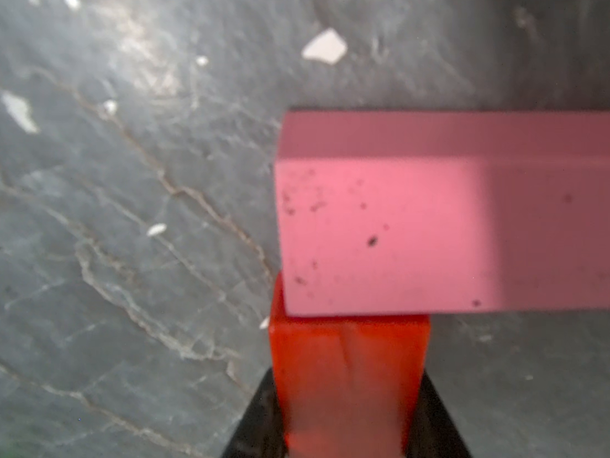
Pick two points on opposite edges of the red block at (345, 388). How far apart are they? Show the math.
Actual span: about 3.0 cm
Edge pixels: (273, 375), (417, 402)
Apparent span = sqrt((417 - 273)^2 + (402 - 375)^2) = 147 px
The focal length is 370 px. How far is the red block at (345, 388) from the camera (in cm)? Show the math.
Depth = focal length * actual span / apparent span = 370 * 3.0 / 147 = 7.6 cm
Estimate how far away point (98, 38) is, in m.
0.052
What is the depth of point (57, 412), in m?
0.100
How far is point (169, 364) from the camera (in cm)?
9.2
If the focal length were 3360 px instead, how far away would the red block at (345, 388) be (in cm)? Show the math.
Depth = focal length * actual span / apparent span = 3360 * 3.0 / 147 = 68.6 cm
